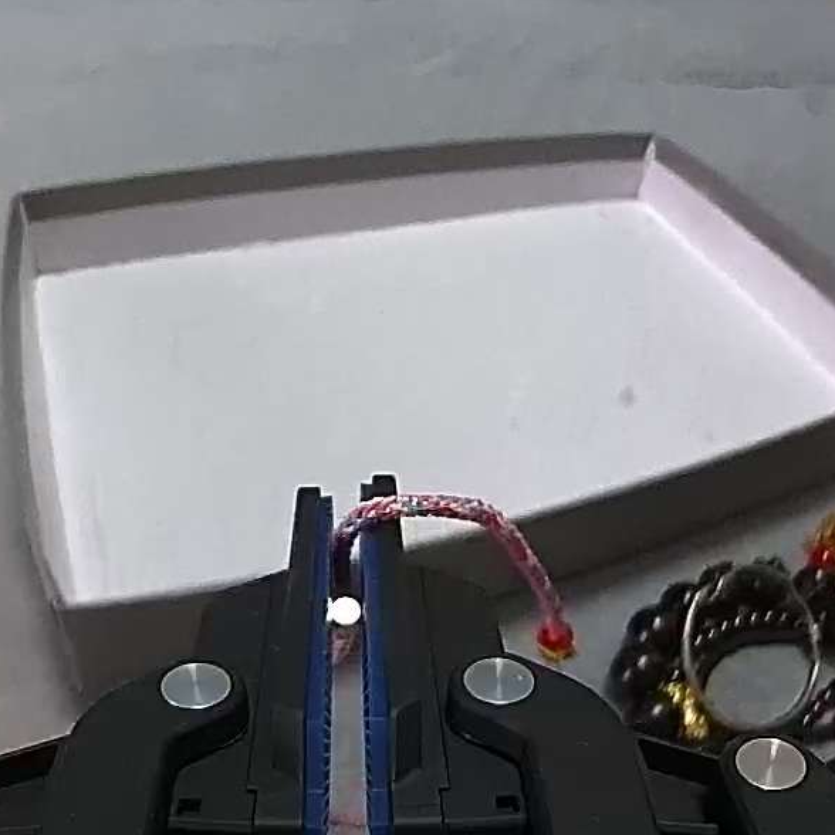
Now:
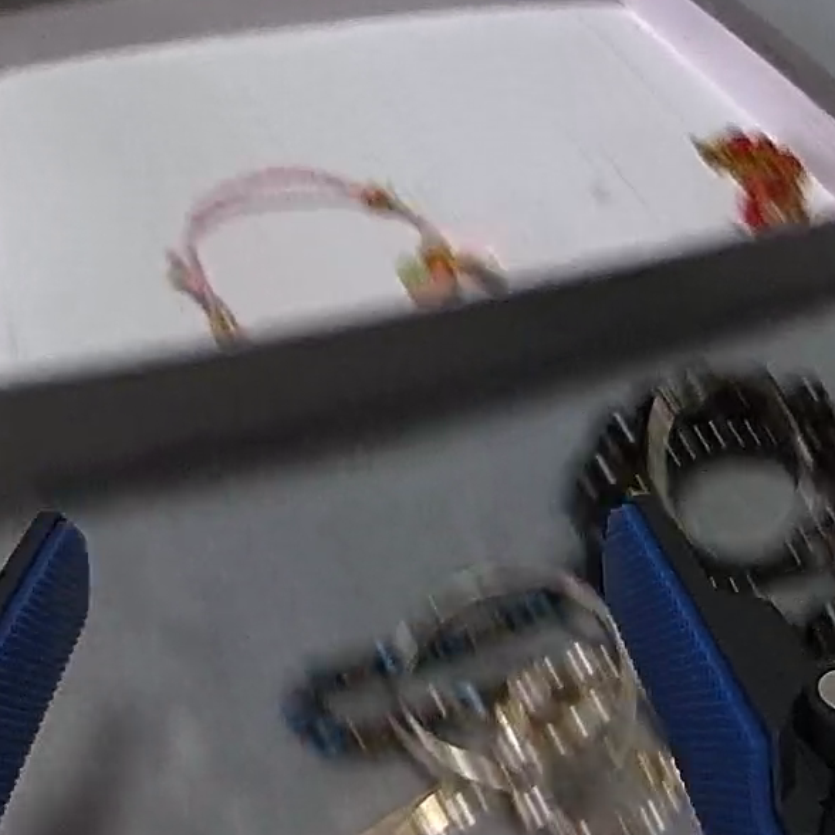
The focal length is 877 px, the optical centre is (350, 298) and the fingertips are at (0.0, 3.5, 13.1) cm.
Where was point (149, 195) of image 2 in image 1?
[217, 402]
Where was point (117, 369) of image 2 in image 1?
[217, 592]
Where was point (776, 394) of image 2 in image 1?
[790, 584]
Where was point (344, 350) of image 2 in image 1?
[414, 569]
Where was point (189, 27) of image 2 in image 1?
[241, 231]
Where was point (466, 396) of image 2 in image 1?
[516, 595]
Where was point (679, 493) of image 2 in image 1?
[706, 673]
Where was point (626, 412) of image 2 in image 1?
[660, 607]
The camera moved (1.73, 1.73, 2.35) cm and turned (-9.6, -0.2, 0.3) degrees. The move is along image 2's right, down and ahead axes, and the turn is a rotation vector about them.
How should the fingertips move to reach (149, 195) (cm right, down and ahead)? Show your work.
Same point in image 1: (217, 402)
Lens distortion: small
With the camera's turn undone = (217, 402) rotated by (9.6, 0.2, -0.3) degrees = (221, 255)
Disparity in x = 221 - 149 = 72 px
Pixels from centre = 221 - 350 = -129 px
Depth = (focal length · move right - pixels from centre · move ahead) / disparity = (877 · 1.73 - (-129) · 2.35) / 72 = (1517.21 - (-303.15)) / 72 = 1820.36 / 72 = 25.3 cm
Right of the camera = (x - centre x) · depth / focal length = (149 - 350) · 25.3 / 877 = -5.8 cm
Down from the camera = (y - centre y) · depth / focal length = (195 - 298) · 25.3 / 877 = -3.0 cm
From the fingertips = (right, down, depth) - fingertips = (-5.8, -3.0, 25.3) - (0.0, 3.5, 13.1) = (-5.8, -6.5, 12.2) cm
Between the fingers? no
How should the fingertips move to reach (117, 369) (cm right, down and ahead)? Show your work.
Same point in image 1: (217, 592)
Lens distortion: small
With the camera's turn undone = (217, 592) rotated by (9.6, 0.2, -0.3) degrees = (227, 436)
Disparity in x = 227 - 117 = 110 px
Pixels from centre = 227 - 350 = -123 px
Depth = (focal length · move right - pixels from centre · move ahead) / disparity = (877 · 1.73 - (-123) · 2.35) / 110 = (1517.21 - (-289.05)) / 110 = 1806.26 / 110 = 16.4 cm
Right of the camera = (x - centre x) · depth / focal length = (117 - 350) · 16.4 / 877 = -4.4 cm
Down from the camera = (y - centre y) · depth / focal length = (369 - 298) · 16.4 / 877 = 1.3 cm
From the fingertips = (right, down, depth) - fingertips = (-4.4, 1.3, 16.4) - (0.0, 3.5, 13.1) = (-4.4, -2.2, 3.3) cm
Between the fingers? no
